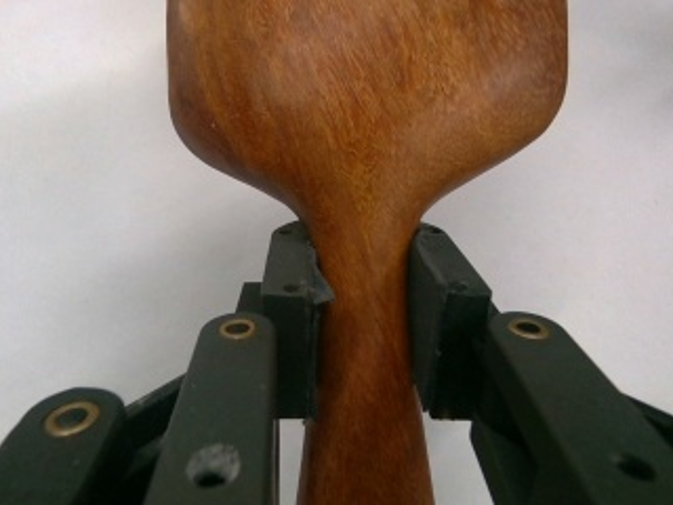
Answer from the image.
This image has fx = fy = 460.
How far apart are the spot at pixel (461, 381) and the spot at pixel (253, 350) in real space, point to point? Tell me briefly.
About 0.036 m apart.

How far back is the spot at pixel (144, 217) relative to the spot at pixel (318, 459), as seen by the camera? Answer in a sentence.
My estimate is 0.106 m.

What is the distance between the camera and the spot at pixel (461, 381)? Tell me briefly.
Roughly 0.077 m from the viewpoint.

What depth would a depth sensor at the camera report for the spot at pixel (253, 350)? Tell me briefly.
Depth: 0.063 m.

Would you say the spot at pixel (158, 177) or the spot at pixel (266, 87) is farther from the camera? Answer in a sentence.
The spot at pixel (158, 177) is further.

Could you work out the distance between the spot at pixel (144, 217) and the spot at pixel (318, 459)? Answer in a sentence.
They're about 0.141 m apart.

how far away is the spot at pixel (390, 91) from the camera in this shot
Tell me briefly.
Looks like 0.079 m.

